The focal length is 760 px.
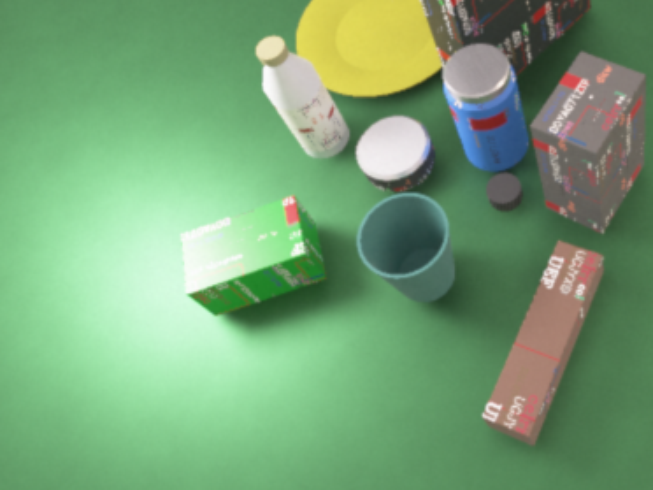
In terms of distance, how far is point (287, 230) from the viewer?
811 millimetres

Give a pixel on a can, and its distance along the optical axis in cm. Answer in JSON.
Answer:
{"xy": [395, 153], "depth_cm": 84.3}

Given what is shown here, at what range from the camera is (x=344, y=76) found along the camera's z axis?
950 millimetres

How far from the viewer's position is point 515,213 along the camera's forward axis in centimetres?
79.9

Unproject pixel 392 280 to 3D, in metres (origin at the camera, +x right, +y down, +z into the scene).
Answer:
(0.062, 0.033, 0.719)

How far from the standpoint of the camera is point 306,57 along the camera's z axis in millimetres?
980

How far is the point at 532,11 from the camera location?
2.675 ft

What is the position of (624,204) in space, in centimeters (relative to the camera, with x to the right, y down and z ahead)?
(30.9, -4.1, 75.9)

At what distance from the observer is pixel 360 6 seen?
1005mm

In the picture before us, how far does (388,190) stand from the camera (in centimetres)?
86.0

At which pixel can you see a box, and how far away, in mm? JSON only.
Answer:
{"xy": [590, 139], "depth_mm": 631}

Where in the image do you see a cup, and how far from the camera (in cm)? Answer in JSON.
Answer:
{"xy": [409, 246], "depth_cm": 80.9}

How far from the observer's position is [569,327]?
0.687m

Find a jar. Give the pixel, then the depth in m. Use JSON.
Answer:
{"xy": [487, 106], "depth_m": 0.724}
